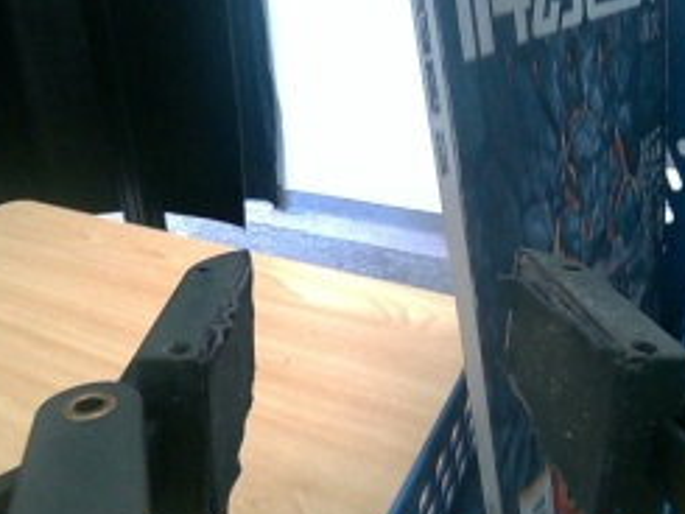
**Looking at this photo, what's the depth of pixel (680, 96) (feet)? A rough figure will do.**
approx. 1 ft

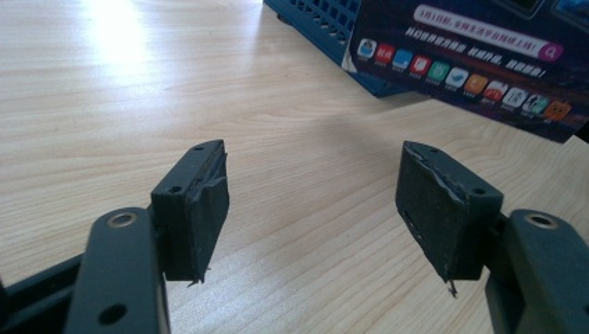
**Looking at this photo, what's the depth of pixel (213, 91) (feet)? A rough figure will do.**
approx. 1 ft

